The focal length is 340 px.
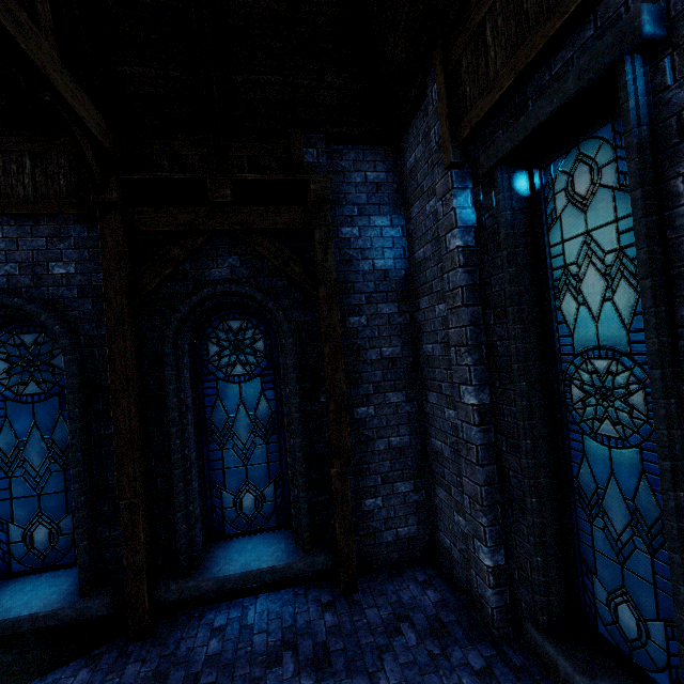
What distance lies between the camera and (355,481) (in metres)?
5.57

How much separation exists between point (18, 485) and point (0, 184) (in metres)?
4.33

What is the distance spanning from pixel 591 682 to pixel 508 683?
3.19ft

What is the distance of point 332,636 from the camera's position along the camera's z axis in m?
4.36

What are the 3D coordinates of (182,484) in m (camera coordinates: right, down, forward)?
(-2.28, 2.04, 4.89)

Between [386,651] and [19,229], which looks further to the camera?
[19,229]

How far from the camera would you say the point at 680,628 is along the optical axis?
2.22 metres

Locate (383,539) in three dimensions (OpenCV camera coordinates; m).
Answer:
(0.68, 3.24, 5.62)

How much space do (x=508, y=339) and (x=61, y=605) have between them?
6.56 meters

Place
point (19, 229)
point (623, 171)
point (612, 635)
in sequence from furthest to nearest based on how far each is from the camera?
1. point (19, 229)
2. point (612, 635)
3. point (623, 171)

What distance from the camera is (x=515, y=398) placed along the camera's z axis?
11.8ft

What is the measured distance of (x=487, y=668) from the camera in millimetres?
3764

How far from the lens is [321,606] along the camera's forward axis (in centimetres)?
489

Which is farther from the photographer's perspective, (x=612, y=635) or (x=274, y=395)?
(x=274, y=395)

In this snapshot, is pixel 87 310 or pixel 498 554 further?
pixel 87 310

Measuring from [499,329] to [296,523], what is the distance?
4126 mm

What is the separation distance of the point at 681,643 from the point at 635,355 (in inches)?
75.7

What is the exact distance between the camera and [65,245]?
493 cm

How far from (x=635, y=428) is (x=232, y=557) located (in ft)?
17.5

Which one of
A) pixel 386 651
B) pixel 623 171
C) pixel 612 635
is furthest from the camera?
pixel 386 651

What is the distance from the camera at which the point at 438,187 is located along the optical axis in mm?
4539

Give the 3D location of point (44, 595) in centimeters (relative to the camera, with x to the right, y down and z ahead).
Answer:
(-404, 345, 464)

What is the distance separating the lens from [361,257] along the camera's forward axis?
5742 mm
